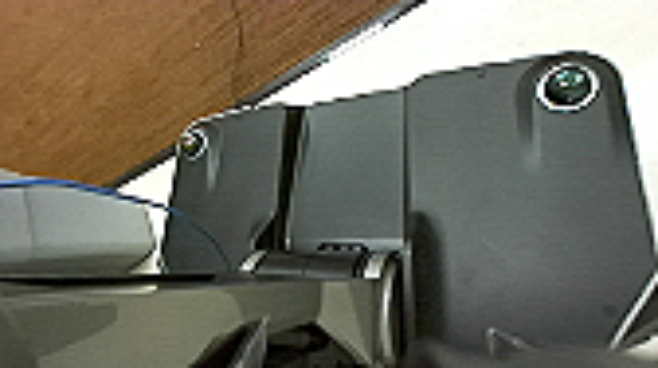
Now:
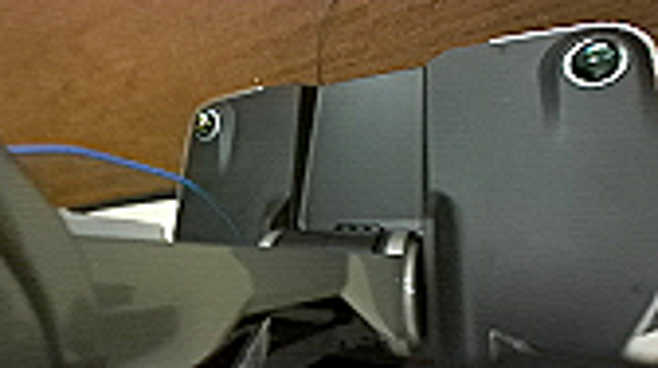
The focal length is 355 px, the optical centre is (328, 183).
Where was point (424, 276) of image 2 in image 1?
[403, 296]
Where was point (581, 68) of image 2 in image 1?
[554, 92]
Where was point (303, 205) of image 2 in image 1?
[288, 224]
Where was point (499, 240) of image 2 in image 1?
[476, 262]
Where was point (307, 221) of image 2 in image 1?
[292, 240]
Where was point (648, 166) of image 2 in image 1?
[618, 190]
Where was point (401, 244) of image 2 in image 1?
[379, 268]
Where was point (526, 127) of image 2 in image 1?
[502, 150]
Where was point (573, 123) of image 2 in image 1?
[547, 147]
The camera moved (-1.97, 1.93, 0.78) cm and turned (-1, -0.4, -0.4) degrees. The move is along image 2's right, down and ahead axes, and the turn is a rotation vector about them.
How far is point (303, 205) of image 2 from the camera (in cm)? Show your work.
Match in image 1: (288, 224)
Lens distortion: small
Without the rotation = (288, 224) rotated by (1, 0.4, 0.4) degrees = (290, 217)
Parallax in x = 290 - 303 = -13 px
Pixels from centre = 290 - 328 = -38 px
Depth = (focal length · move right - pixels from centre · move ahead) / parallax = (355 · (-1.97) - (-38) · 0.78) / (-13) = (-699.35 - (-29.64)) / (-13) = -669.71 / (-13) = 51.5 cm
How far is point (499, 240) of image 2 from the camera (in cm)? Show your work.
Match in image 1: (476, 262)
Lens distortion: small
Without the rotation = (476, 262) rotated by (1, 0.4, 0.4) degrees = (478, 257)
Parallax in x = 478 - 499 = -21 px
Pixels from centre = 478 - 328 = 150 px
Depth = (focal length · move right - pixels from centre · move ahead) / parallax = (355 · (-1.97) - 150 · 0.78) / (-21) = (-699.35 - 117) / (-21) = -816.35 / (-21) = 38.9 cm
